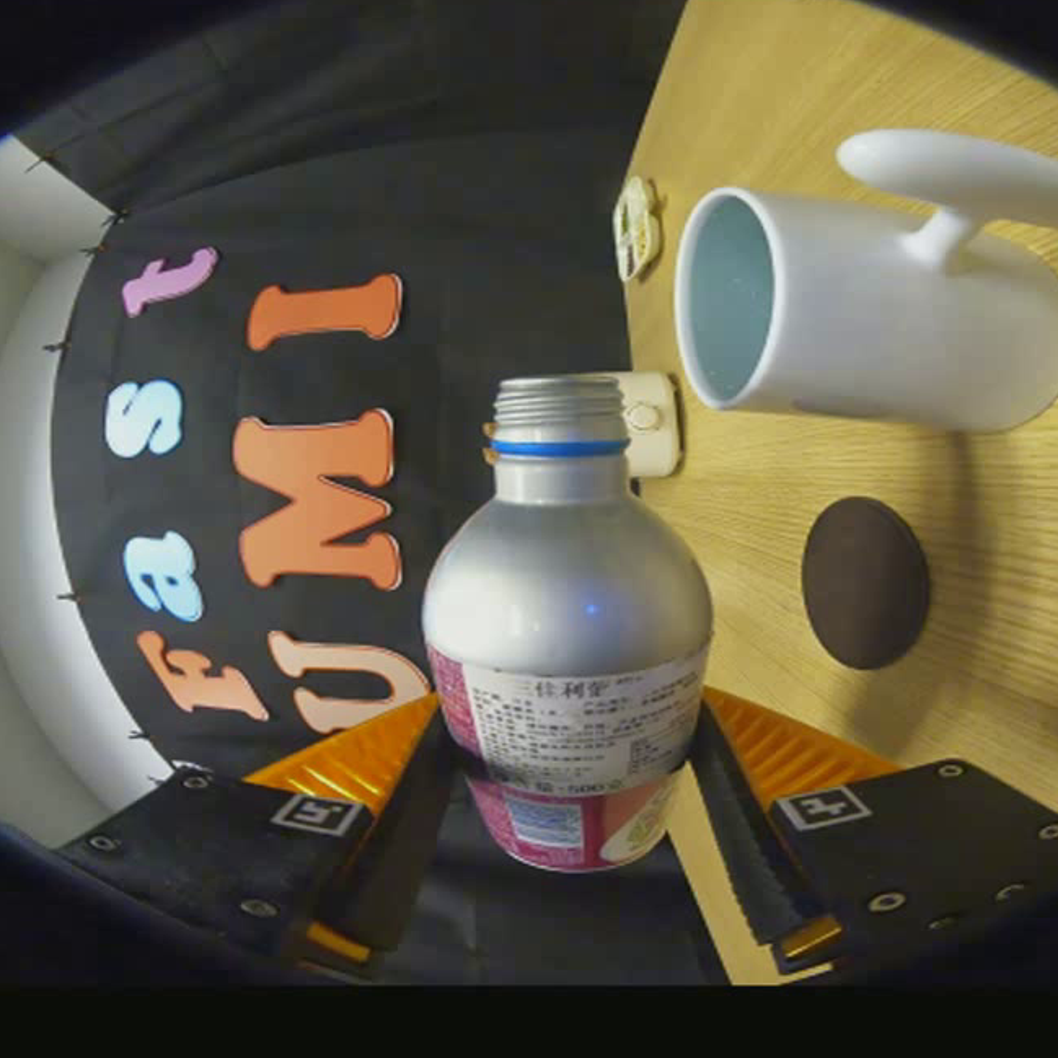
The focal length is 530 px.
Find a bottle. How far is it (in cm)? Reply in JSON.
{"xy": [568, 617], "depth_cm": 9.4}
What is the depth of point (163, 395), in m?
0.687
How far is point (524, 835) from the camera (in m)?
0.115
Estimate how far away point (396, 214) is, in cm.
64.6
